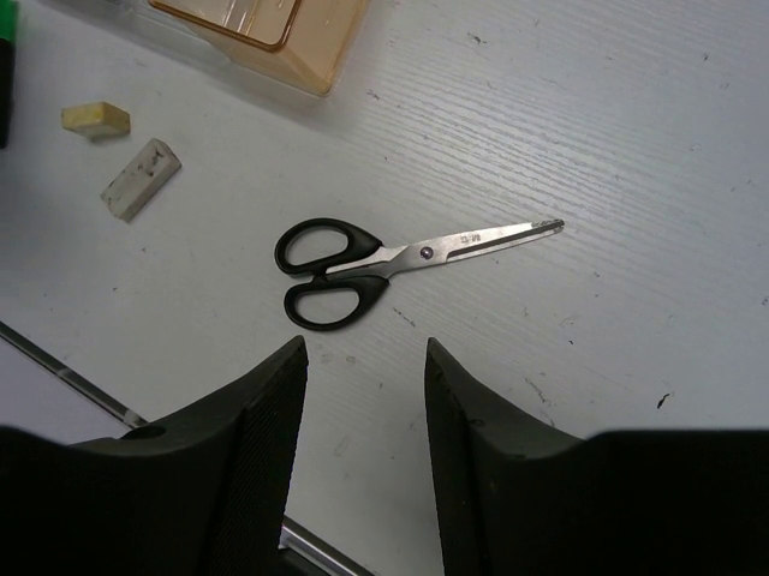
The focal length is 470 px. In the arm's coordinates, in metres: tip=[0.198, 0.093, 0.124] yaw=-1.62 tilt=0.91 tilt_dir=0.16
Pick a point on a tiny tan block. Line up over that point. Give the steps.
Tiny tan block: at (94, 120)
Where the gripper would land: (426, 325)
Gap right in the image ≈ -0.203 m
Gap up in the image ≈ 0.122 m
Image right, in the arm's axes = (cos(yaw), sin(yaw)) = (cos(-1.62), sin(-1.62)) = (-0.049, -0.999)
Image up, in the arm's axes = (-sin(yaw), cos(yaw)) = (0.999, -0.049)
Move = gap right × image right + gap up × image up = -0.203 × (-0.049, -0.999) + 0.122 × (0.999, -0.049) = (0.132, 0.197) m
Goal = tip + move = (0.198, 0.093) + (0.132, 0.197) = (0.330, 0.290) m
Distance to move = √(0.132² + 0.197²) = 0.237 m
Lined up before moving (within 0.02 m)? 0.237 ≥ 0.02, so no
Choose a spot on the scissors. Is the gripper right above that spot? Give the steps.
Scissors: at (362, 269)
Where the gripper would land: (426, 325)
Gap right in the image ≈ -0.036 m
Gap up in the image ≈ 0.031 m
Image right, in the arm's axes = (cos(yaw), sin(yaw)) = (cos(-1.62), sin(-1.62)) = (-0.049, -0.999)
Image up, in the arm's axes = (-sin(yaw), cos(yaw)) = (0.999, -0.049)
Move = gap right × image right + gap up × image up = -0.036 × (-0.049, -0.999) + 0.031 × (0.999, -0.049) = (0.033, 0.034) m
Goal = tip + move = (0.198, 0.093) + (0.033, 0.034) = (0.231, 0.127) m
Distance to move = √(0.033² + 0.034²) = 0.047 m
Lined up (within 0.02 m)? 0.047 ≥ 0.02, so no
